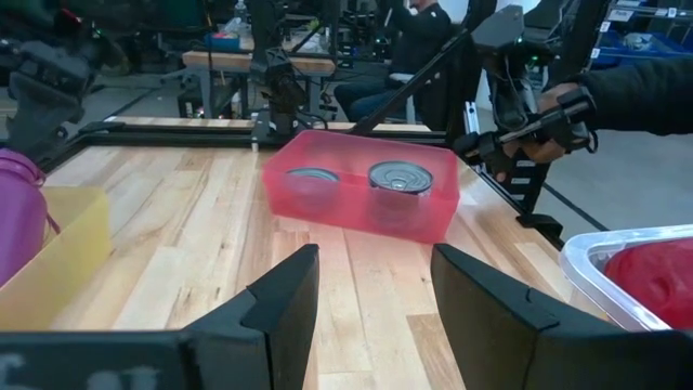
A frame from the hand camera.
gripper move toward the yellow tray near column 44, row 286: Left by 0.26 m, then down by 0.11 m, then forward by 0.15 m.
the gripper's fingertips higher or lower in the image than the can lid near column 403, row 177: Lower.
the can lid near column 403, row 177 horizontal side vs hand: Right.
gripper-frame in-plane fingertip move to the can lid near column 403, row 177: Right by 0.06 m, then down by 0.07 m.
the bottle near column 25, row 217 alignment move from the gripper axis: Left by 0.29 m, then down by 0.06 m.
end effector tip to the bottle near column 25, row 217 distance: 0.34 m.
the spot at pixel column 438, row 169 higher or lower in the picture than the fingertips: Higher.
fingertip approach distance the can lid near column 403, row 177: 0.34 m.
